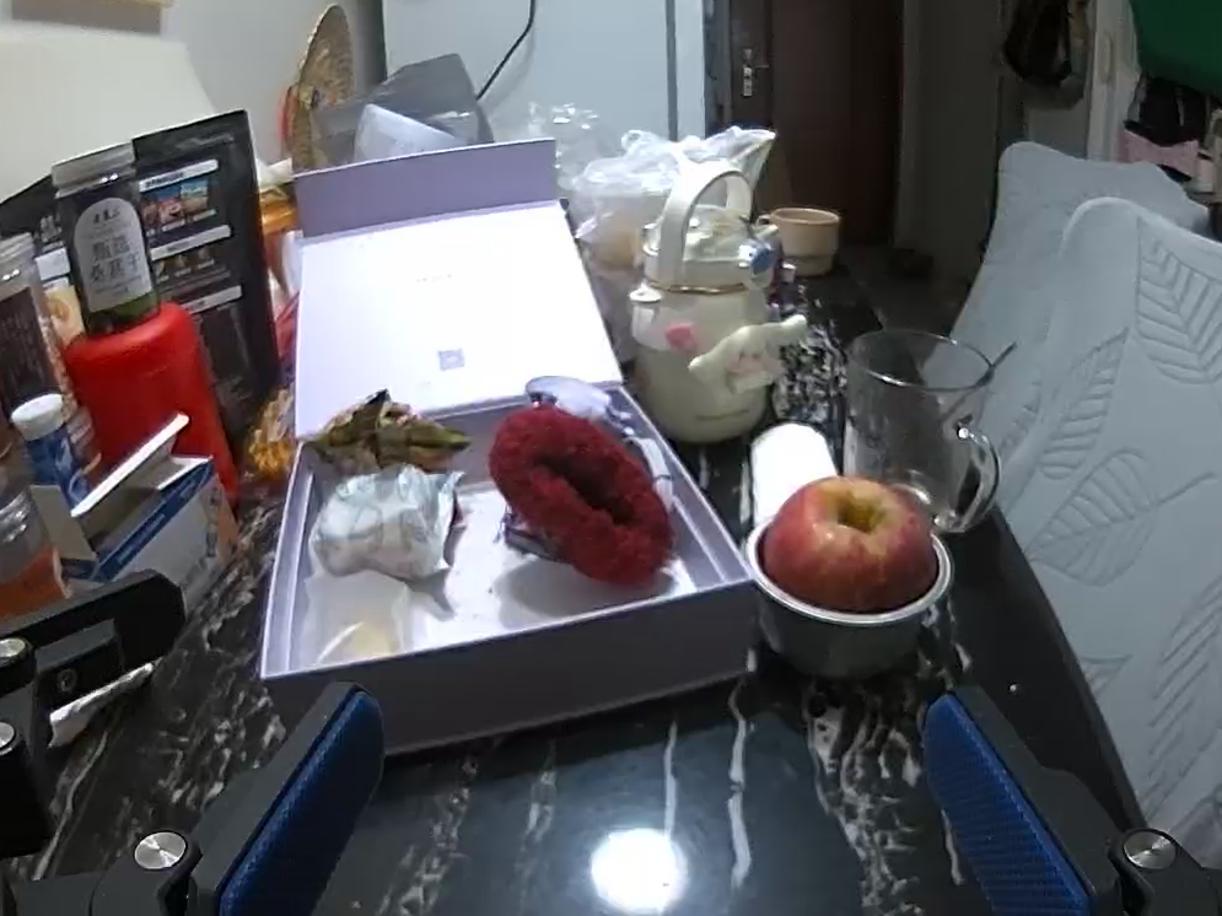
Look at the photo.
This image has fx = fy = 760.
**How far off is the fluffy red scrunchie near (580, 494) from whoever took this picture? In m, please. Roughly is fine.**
About 0.39 m

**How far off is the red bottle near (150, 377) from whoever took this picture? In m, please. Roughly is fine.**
About 0.40 m

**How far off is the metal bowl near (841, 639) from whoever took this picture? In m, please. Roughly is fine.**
About 0.32 m

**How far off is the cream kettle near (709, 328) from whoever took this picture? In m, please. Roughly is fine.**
About 0.49 m

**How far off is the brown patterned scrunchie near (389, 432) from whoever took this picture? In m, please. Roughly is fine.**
About 0.41 m

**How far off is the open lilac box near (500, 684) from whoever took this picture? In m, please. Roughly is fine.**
About 0.31 m

